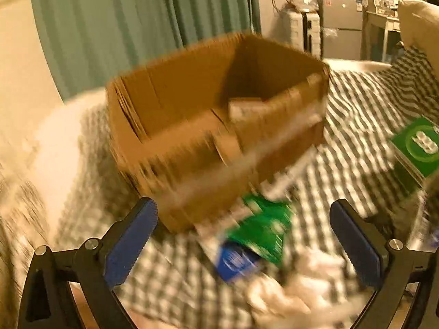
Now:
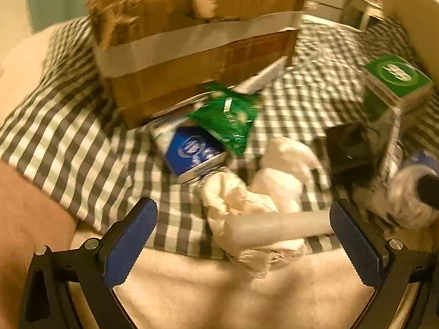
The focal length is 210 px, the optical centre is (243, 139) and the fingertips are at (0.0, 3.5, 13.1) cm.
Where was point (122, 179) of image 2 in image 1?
[179, 283]
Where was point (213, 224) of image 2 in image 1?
[257, 316]
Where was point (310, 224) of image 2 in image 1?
[332, 317]
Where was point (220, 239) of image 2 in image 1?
[262, 327]
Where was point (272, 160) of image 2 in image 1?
[303, 270]
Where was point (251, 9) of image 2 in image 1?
[274, 125]
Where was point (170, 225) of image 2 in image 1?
[224, 319]
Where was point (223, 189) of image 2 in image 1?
[264, 293]
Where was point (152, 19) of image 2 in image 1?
[180, 167]
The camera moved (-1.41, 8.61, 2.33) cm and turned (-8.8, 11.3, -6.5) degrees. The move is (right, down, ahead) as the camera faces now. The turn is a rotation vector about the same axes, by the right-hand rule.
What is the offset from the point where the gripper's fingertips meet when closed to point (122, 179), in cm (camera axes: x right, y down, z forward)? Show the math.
Same point in image 1: (179, 283)
Lens distortion: too large to triangulate
Depth ≈ 16.6 cm
Right of the camera ≈ -11.0 cm
Down from the camera ≈ 3.6 cm
From the fingertips = (right, down, depth) − fingertips = (-11.0, 3.6, 16.6) − (0.0, 3.5, 13.1) = (-11.0, 0.1, 3.5) cm
Between the fingers? no
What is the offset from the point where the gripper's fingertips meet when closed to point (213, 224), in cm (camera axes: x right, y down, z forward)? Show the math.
Same point in image 1: (257, 316)
Lens distortion: too large to triangulate
Depth ≈ 15.5 cm
Right of the camera ≈ -2.4 cm
Down from the camera ≈ 6.7 cm
From the fingertips = (right, down, depth) − fingertips = (-2.4, 6.7, 15.5) − (0.0, 3.5, 13.1) = (-2.4, 3.2, 2.4) cm
Between the fingers? no
